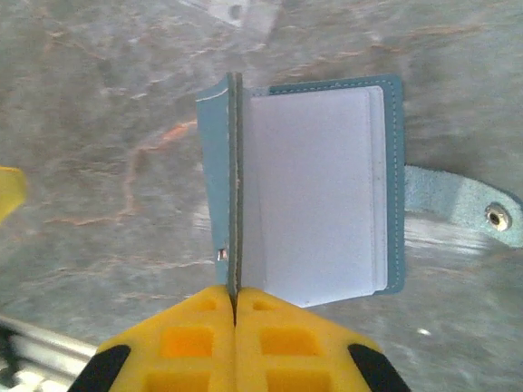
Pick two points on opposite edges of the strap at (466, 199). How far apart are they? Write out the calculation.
Real span ≈ 2.1 cm
Edges: (457, 224), (473, 180)
Span in the image = √((473 - 457)² + (224 - 180)²) = 47 px
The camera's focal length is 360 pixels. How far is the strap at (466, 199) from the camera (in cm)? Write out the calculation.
Distance from the camera = focal length × real span / span in the image = 360 × 2.1 / 47 = 16.1 cm
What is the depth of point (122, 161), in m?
0.231
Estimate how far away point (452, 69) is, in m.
0.146
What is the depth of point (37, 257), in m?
0.297
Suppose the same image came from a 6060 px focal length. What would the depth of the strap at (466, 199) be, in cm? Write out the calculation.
Distance from the camera = focal length × real span / span in the image = 6060 × 2.1 / 47 = 270.8 cm
